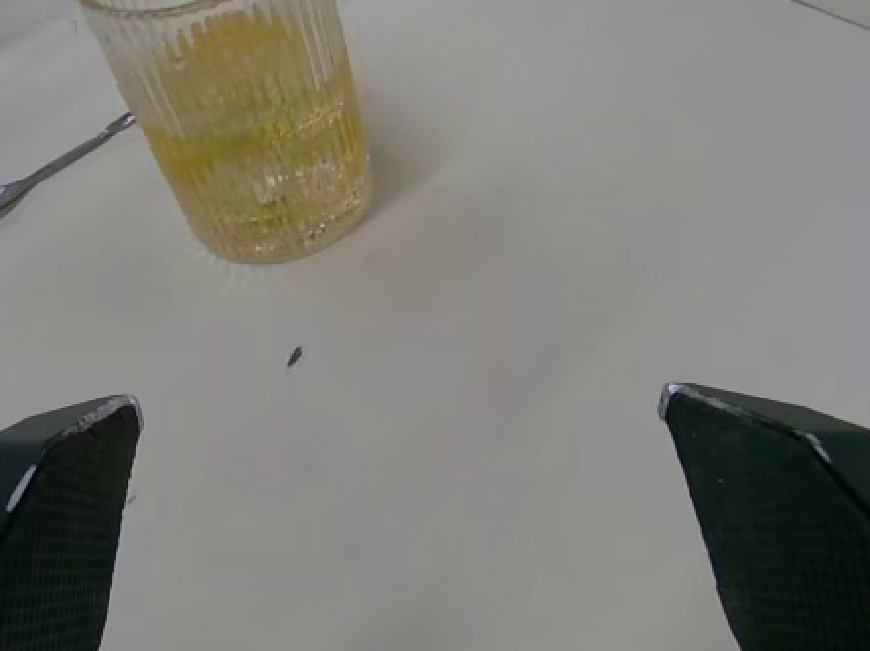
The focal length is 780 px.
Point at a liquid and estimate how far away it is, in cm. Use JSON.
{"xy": [257, 139], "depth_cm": 21.9}
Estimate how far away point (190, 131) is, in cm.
21.8
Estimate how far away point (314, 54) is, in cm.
21.3
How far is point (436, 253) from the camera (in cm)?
24.6
